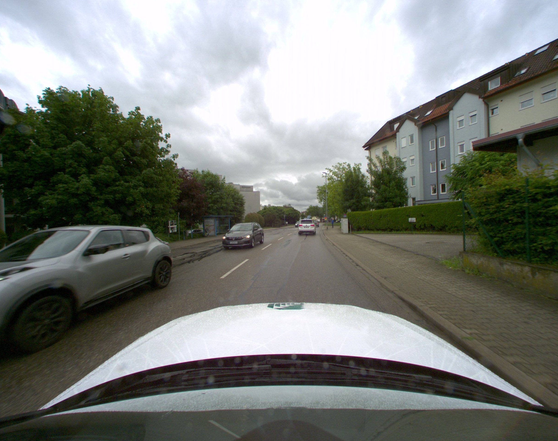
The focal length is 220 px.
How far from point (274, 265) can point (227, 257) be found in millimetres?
2890

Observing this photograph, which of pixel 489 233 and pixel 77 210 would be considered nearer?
pixel 489 233

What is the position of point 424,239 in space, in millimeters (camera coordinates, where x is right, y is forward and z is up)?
(8086, 12282, -1057)

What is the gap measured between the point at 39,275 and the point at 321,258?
7591 mm

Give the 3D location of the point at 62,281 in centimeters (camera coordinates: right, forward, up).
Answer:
(-305, 322, -85)

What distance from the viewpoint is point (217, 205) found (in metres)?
26.7

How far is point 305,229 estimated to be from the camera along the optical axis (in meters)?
22.5

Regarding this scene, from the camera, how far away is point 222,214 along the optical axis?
93.1 feet

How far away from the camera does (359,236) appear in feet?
57.2

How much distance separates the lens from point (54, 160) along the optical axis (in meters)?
9.80

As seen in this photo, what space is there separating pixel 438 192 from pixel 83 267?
109 feet

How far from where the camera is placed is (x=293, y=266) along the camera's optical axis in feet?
24.5

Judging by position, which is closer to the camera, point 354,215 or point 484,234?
point 484,234

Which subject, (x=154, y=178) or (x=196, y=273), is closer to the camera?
(x=196, y=273)

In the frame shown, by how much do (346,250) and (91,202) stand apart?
12.2 meters

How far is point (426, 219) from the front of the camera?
52.1 ft

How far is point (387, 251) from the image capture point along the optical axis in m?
9.45

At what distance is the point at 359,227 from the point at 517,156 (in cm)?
1504

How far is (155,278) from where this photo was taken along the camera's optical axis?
5297mm

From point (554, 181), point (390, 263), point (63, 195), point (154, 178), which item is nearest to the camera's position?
point (554, 181)

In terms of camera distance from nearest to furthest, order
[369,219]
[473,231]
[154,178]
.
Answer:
[473,231]
[154,178]
[369,219]

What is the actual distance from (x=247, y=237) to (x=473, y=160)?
20129 mm

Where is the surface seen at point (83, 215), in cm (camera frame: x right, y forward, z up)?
(-908, 1057, 25)
